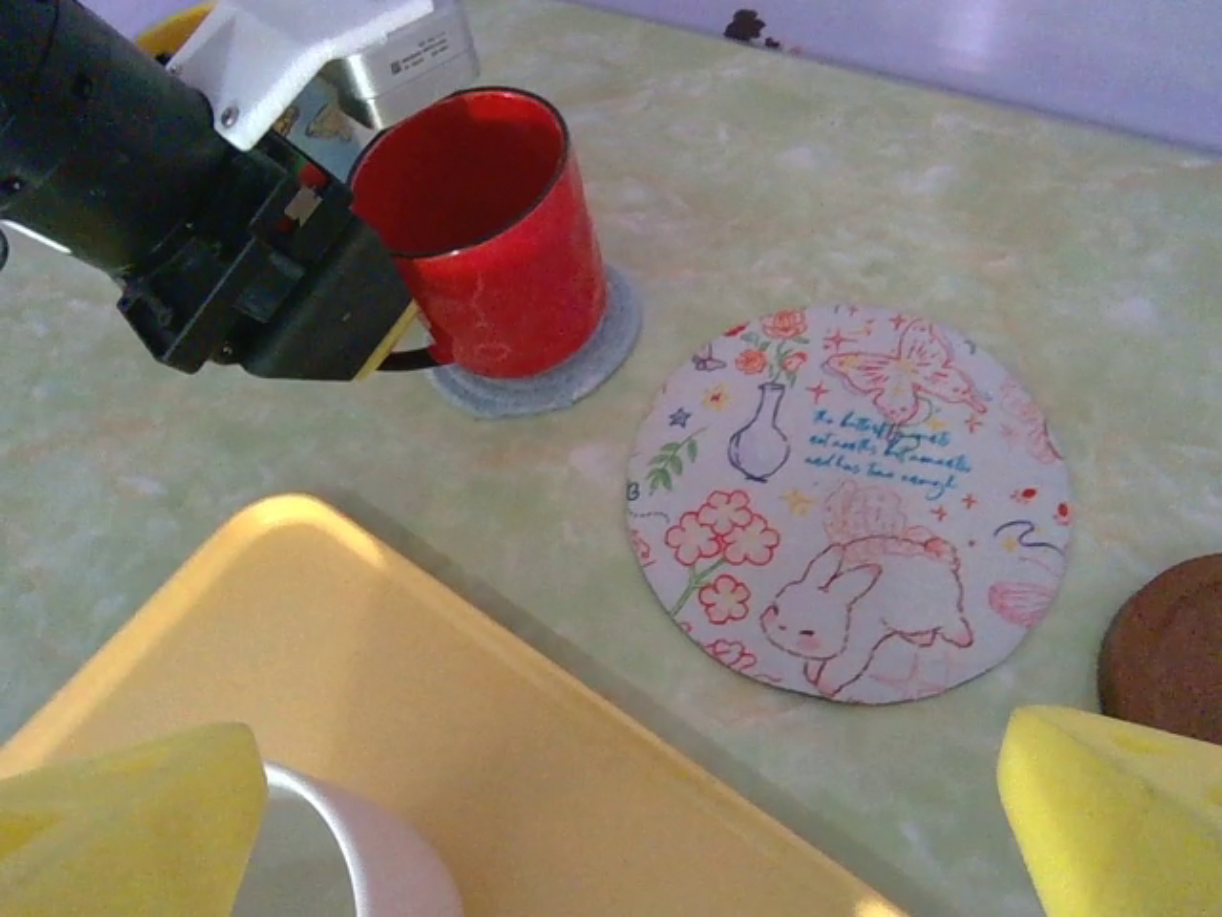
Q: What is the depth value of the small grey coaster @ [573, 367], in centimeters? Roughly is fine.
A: 35 cm
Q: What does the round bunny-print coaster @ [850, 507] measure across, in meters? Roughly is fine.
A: 0.17 m
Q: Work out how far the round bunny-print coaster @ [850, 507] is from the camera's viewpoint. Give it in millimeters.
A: 293 mm
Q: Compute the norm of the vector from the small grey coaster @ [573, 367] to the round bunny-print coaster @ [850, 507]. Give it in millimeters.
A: 139 mm
